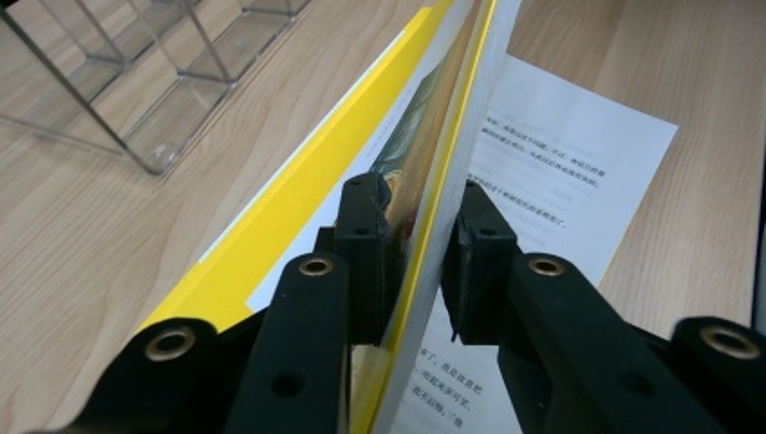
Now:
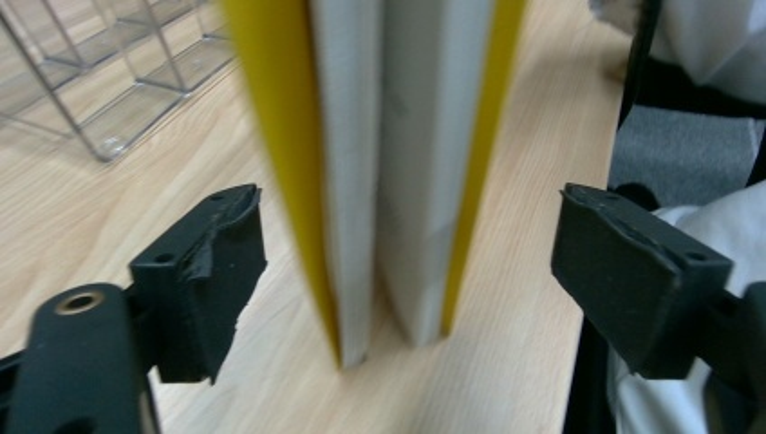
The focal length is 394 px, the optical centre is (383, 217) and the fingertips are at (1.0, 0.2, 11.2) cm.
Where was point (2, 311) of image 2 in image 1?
[80, 352]
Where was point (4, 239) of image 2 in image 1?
[73, 269]
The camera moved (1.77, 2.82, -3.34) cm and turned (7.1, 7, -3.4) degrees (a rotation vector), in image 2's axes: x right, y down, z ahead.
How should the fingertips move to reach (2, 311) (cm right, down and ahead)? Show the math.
In image 1: (80, 352)
Lens distortion: small
With the camera's turn undone = (80, 352) rotated by (-7.1, -7, 3.4) degrees = (-36, 406)
Disparity in y = 406 - 311 = 95 px
Pixels from centre = 406 - 217 = 189 px
Depth = (focal length * move down - pixels from centre * move ahead) / disparity = (394 * 2.82 - 189 * (-3.34)) / 95 = (1111.08 - (-631.26)) / 95 = 1742.34 / 95 = 18.3 cm
Right of the camera ≈ -17.9 cm
Down from the camera ≈ 4.4 cm
From the fingertips = (right, down, depth) - fingertips = (-17.9, 4.4, 18.3) - (1.0, 0.2, 11.2) = (-18.9, 4.2, 7.1) cm
Would the fingertips close on that exact spot? no
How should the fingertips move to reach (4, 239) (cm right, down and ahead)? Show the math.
In image 1: (73, 269)
Lens distortion: small
With the camera's turn undone = (73, 269) rotated by (-7.1, -7, 3.4) degrees = (-27, 306)
Disparity in y = 306 - 239 = 67 px
Pixels from centre = 306 - 217 = 89 px
Depth = (focal length * move down - pixels from centre * move ahead) / disparity = (394 * 2.82 - 89 * (-3.34)) / 67 = (1111.08 - (-297.26)) / 67 = 1408.34 / 67 = 21.0 cm
Right of the camera ≈ -20.4 cm
Down from the camera ≈ 1.2 cm
From the fingertips = (right, down, depth) - fingertips = (-20.4, 1.2, 21.0) - (1.0, 0.2, 11.2) = (-21.4, 1.0, 9.8) cm
Would the fingertips close on that exact spot? no
